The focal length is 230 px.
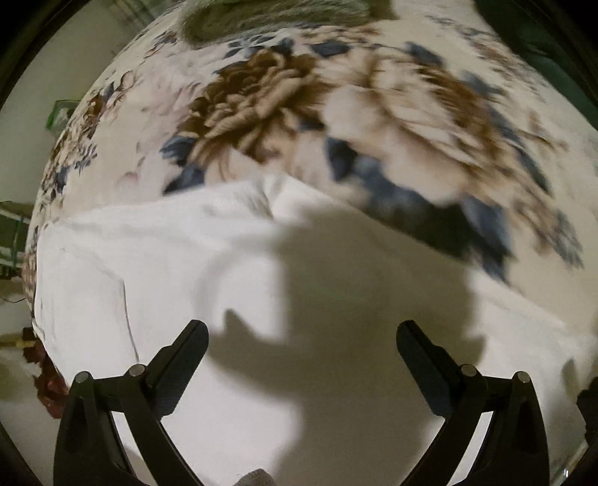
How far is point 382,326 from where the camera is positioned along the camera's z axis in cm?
11.5

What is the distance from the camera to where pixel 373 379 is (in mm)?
111

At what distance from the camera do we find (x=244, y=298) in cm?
12.9

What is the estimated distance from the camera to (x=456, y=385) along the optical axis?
0.054 m

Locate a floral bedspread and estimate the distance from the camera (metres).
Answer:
[283,93], 0.152 metres

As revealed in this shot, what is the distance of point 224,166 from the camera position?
14.7 centimetres

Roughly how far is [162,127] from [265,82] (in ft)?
0.349

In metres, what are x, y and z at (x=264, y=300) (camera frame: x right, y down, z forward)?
(-0.021, 0.026, 0.127)

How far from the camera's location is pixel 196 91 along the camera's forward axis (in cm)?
17.0

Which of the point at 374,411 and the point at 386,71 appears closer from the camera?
the point at 374,411

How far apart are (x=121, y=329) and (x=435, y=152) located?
276mm

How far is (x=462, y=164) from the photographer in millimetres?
124

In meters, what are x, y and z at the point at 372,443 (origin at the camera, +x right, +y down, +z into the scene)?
(0.045, 0.118, 0.102)

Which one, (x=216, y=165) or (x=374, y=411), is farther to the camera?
(x=216, y=165)

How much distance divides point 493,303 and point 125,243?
0.902 feet

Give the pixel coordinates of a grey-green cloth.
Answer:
(261, 14)

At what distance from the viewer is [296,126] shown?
144 mm

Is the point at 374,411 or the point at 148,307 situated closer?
the point at 374,411

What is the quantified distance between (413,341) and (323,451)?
0.097m
